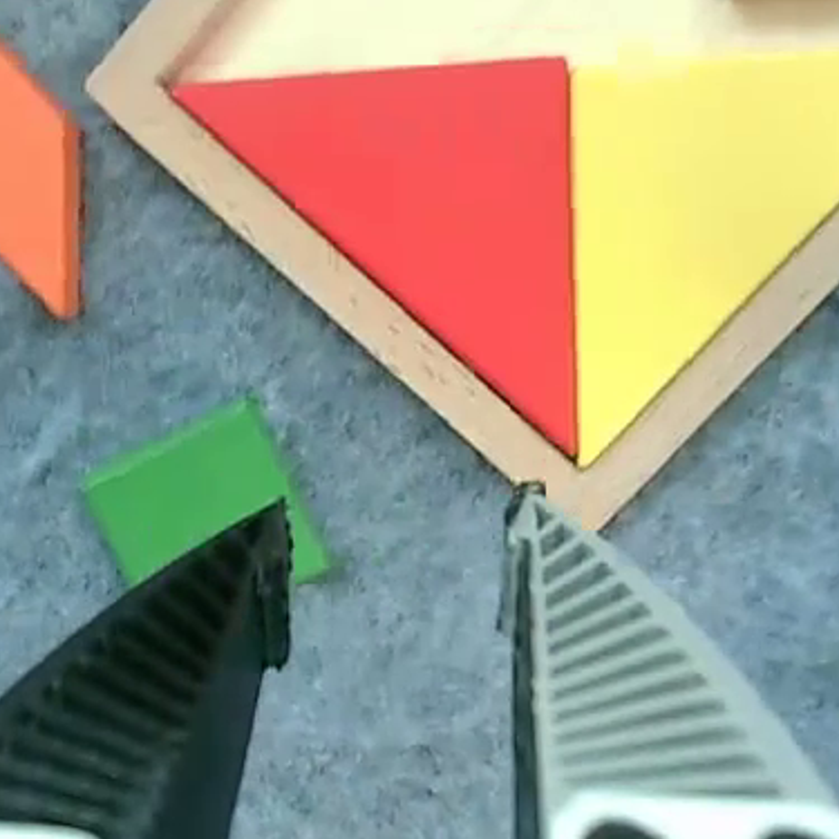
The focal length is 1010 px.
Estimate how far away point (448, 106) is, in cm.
17.5
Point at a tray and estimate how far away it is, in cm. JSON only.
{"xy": [332, 260], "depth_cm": 18.0}
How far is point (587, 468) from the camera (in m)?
0.184
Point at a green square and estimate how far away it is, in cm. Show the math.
Position in the image: (200, 495)
Endpoints: (118, 565), (294, 482)
Size in pixels = √((294 - 118)² + (565 - 482)²) = 195 px
True size ≈ 3.7 cm
Distance from the camera = focal length · true size / size in pixels = 1010 · 3.7 / 195 = 19.2 cm
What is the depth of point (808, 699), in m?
0.191
